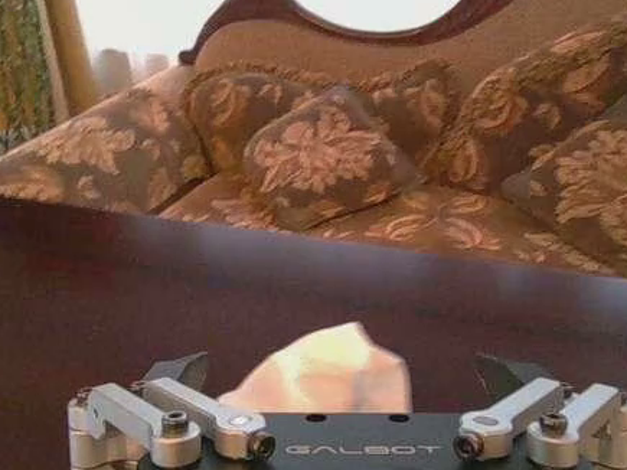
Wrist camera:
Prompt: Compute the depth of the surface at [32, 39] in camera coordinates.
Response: About 6.0 feet.

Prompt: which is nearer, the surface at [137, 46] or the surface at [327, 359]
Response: The surface at [327, 359] is nearer.

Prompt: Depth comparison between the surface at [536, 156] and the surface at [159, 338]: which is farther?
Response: Farther: the surface at [536, 156]

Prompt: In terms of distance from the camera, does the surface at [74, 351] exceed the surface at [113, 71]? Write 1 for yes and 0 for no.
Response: 0

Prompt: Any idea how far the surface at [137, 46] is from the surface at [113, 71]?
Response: Around 0.6 feet, point to point.

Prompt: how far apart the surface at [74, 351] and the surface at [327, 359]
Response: I get 0.6 feet.

